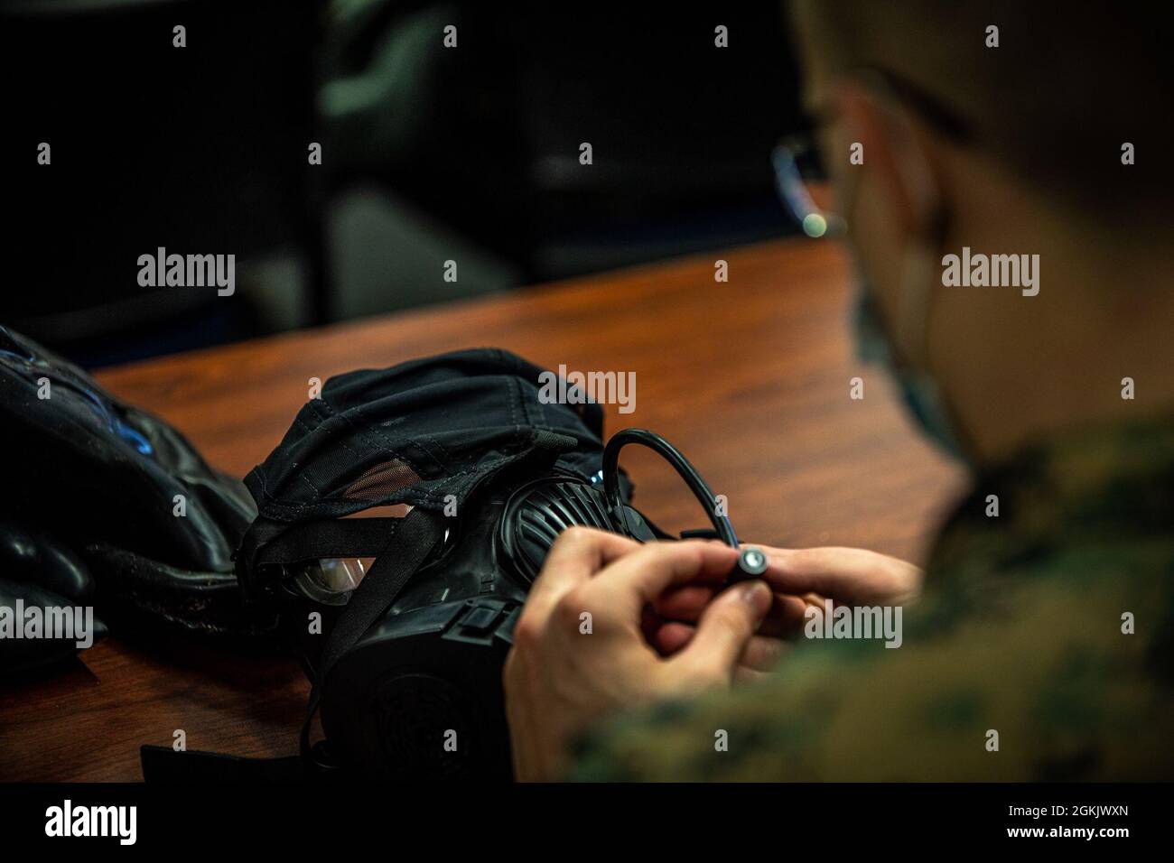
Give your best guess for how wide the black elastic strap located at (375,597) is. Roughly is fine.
Approximately 2 cm.
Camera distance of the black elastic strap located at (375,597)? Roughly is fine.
Approximately 95 cm.
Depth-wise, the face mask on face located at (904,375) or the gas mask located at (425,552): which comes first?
The face mask on face.
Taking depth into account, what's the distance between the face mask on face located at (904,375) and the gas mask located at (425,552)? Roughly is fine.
Approximately 28 cm.
